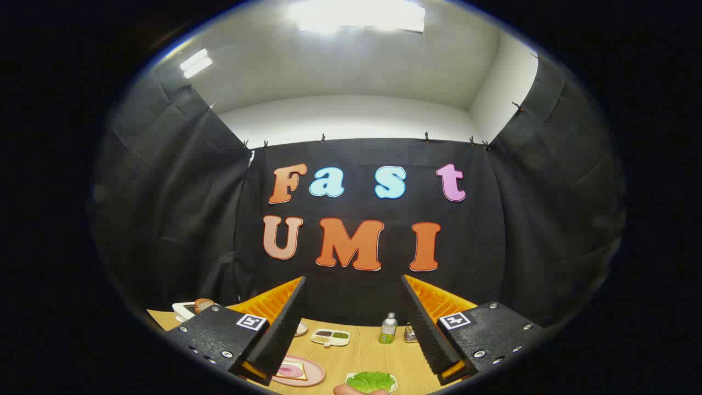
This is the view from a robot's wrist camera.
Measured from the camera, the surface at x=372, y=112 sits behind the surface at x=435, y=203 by 100 centimetres.
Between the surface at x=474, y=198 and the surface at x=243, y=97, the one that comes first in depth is the surface at x=474, y=198.
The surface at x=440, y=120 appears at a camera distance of 197 centimetres.
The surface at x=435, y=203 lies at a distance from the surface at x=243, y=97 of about 328 centimetres.
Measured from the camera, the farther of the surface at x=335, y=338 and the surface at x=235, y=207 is the surface at x=235, y=207.
